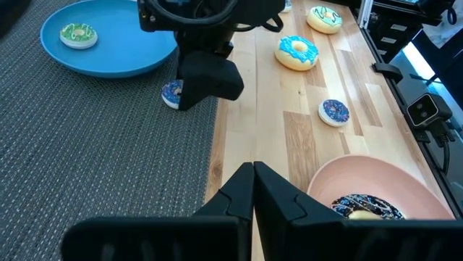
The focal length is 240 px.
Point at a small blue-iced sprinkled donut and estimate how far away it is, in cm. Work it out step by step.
Pixel: (296, 51)
Opposite edges: (278, 44), (315, 62)
Span in pixels = √((315 - 278)² + (62 - 44)²) = 41 px
Physical span ≈ 7.6 cm
Distance from the camera = focal length × physical span / span in pixels = 240 × 7.6 / 41 = 44.5 cm
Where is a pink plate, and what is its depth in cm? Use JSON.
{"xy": [356, 174], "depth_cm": 31.8}
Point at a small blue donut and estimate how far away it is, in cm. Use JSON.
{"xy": [171, 93], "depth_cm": 33.2}
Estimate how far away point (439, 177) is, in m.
0.353
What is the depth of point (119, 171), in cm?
26.6
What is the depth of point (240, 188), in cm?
7.7
